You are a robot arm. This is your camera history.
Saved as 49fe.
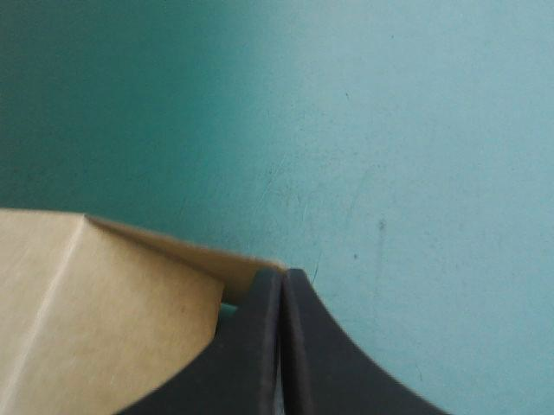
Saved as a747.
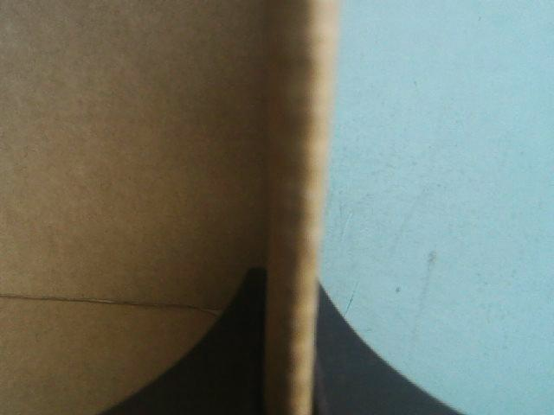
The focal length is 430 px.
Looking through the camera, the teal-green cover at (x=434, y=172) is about 35.4 cm away.
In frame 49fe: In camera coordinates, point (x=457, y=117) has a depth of 42.5 cm.
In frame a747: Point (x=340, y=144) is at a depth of 35.0 cm.
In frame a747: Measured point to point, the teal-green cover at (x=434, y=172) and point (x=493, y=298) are 11.0 cm apart.
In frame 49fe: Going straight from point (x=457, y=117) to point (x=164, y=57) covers 32.8 cm.
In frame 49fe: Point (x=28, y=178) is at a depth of 45.9 cm.
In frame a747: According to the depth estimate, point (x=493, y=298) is 34.1 cm from the camera.
